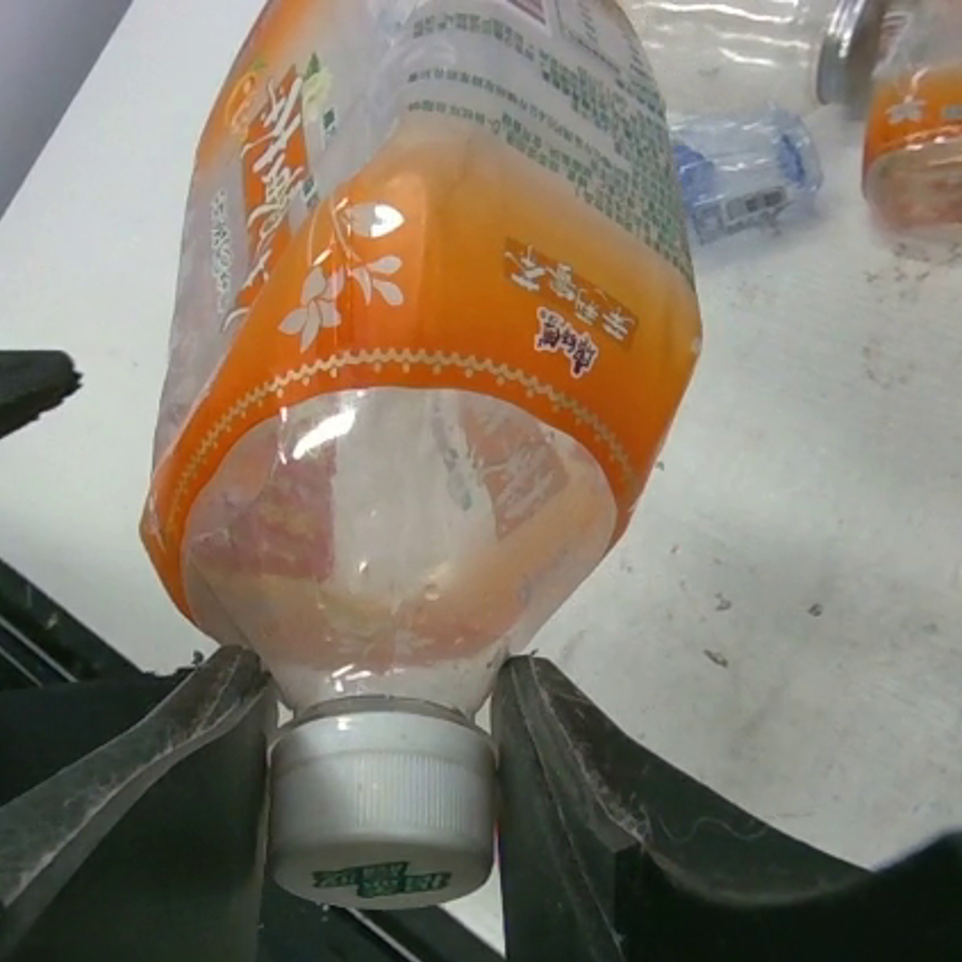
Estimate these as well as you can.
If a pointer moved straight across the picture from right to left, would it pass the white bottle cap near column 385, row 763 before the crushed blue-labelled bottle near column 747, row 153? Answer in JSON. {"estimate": "no"}
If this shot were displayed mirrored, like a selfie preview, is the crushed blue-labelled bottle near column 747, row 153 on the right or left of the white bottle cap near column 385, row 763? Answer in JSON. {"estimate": "left"}
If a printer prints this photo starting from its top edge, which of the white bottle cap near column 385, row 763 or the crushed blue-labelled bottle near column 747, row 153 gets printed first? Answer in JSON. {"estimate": "the crushed blue-labelled bottle"}
